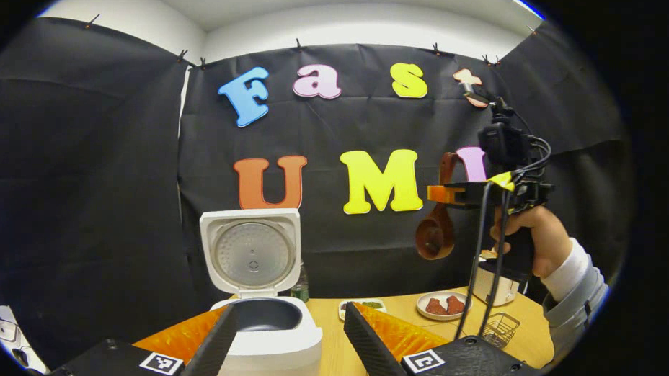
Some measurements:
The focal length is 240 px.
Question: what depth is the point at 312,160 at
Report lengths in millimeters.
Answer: 929

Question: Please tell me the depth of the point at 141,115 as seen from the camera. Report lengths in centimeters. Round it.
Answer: 66

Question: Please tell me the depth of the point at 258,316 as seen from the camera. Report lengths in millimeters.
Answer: 439

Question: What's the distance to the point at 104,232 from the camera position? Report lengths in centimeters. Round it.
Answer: 47

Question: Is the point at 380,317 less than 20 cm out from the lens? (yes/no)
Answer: Yes.

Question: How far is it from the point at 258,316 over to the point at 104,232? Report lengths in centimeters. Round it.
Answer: 63

